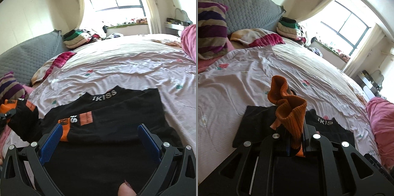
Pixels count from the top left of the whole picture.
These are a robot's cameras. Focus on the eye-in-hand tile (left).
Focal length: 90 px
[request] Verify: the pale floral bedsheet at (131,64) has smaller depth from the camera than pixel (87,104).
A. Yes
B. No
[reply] B
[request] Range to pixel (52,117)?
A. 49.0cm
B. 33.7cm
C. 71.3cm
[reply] B
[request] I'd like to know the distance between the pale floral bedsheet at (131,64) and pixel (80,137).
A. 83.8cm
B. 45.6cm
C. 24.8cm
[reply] B
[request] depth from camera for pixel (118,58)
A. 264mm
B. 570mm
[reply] B
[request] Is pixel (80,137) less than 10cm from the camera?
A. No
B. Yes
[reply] A
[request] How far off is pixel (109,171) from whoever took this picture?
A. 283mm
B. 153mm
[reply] B
